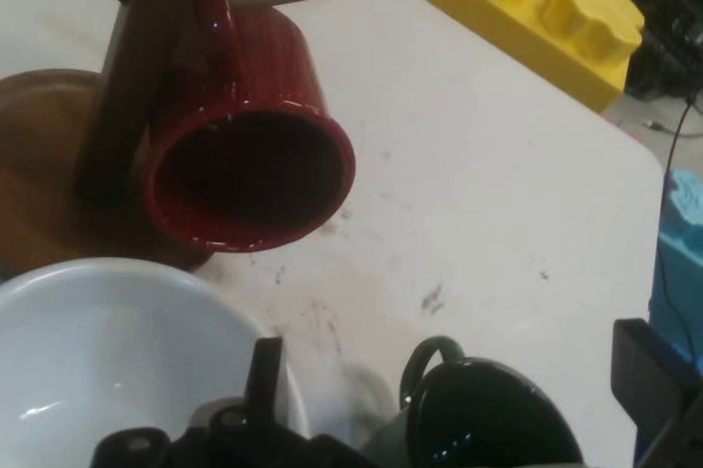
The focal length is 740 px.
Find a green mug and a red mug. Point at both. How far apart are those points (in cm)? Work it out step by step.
Green mug: pixel (473, 414), depth ≈ 35.7 cm
Red mug: pixel (252, 161), depth ≈ 38.8 cm
Difference in the image plane ≈ 16.5 cm
Depth difference = 38.8 − 35.7 = 3.1 cm
Total distance = √(difference in the image plane² + depth difference²) = √(16.5² + 3.1²) = 16.8 cm
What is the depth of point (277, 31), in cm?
34.6
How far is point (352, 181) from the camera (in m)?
0.349
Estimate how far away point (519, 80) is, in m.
0.671
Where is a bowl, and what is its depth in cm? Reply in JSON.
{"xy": [88, 349], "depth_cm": 32.1}
